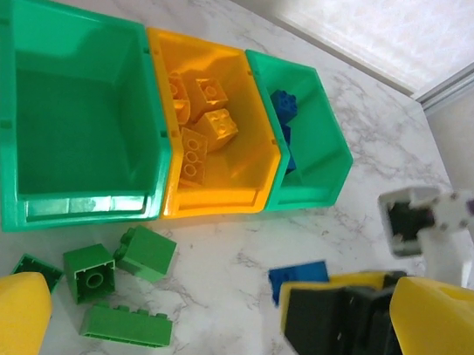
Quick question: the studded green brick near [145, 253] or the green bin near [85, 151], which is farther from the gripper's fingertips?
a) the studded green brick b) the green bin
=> b) the green bin
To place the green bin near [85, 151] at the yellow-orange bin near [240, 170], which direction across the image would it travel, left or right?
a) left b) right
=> b) right
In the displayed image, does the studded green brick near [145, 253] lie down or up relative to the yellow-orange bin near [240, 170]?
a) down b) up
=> a) down
